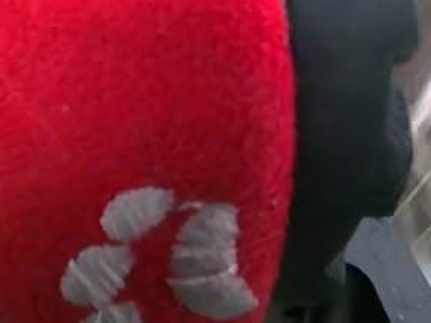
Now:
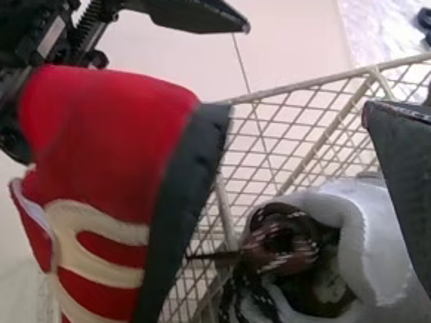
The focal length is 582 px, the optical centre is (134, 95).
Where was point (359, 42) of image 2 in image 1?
out of view
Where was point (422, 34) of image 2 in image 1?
out of view
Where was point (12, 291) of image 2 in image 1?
out of view
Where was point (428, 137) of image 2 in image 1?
on the gripper
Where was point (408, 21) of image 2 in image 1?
out of view
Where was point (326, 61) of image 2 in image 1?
out of view
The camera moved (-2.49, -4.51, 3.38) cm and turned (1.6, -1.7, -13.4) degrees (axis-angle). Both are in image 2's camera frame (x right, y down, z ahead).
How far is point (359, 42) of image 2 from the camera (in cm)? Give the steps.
Same point in image 1: out of view, so can't triangulate
Estimated depth ~ 62.1 cm
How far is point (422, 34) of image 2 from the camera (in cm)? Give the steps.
Same point in image 1: out of view, so can't triangulate
Estimated depth ~ 67.0 cm
